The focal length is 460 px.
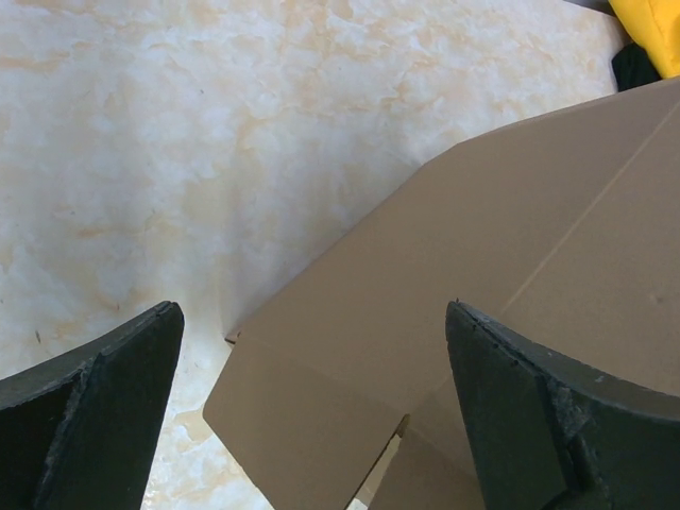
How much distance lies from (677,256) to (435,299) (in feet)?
0.296

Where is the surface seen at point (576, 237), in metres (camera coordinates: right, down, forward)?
(0.095, -0.007, 0.191)

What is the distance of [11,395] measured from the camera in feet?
0.238

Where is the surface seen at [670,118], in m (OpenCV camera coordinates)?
(0.153, -0.063, 0.221)

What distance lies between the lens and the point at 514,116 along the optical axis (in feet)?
1.760

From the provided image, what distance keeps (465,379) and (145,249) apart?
288 millimetres

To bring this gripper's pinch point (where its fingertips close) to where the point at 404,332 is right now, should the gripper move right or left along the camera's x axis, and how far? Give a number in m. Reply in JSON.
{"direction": "right", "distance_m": 0.037}

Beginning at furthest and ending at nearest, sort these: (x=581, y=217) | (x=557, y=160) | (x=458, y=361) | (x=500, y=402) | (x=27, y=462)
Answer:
(x=557, y=160) > (x=581, y=217) > (x=458, y=361) > (x=500, y=402) > (x=27, y=462)

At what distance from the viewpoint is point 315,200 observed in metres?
0.416

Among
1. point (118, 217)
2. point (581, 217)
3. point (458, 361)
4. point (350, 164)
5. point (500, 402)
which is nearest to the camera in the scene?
point (500, 402)

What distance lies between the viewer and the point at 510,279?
0.623ft

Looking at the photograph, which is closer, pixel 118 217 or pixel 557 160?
pixel 557 160

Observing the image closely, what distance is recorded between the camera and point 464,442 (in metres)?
0.143

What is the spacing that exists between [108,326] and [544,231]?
29.7cm

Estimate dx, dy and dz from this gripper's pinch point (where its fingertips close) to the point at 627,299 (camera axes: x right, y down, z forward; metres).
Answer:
(0.111, -0.004, 0.019)

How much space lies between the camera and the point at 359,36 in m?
0.453

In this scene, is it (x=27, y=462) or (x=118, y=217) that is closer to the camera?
(x=27, y=462)

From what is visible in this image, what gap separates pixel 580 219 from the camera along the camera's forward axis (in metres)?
0.196

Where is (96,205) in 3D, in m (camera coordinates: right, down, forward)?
(-0.184, -0.037, 0.335)

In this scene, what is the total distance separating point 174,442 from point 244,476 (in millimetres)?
64

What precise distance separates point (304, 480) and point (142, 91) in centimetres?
31.6

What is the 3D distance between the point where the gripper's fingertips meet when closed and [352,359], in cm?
6.4

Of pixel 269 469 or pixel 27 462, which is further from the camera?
pixel 269 469

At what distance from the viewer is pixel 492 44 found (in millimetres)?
532

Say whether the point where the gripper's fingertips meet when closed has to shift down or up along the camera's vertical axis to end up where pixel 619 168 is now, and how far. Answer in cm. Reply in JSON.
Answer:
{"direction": "up", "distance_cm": 5.8}

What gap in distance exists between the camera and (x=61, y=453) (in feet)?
0.253
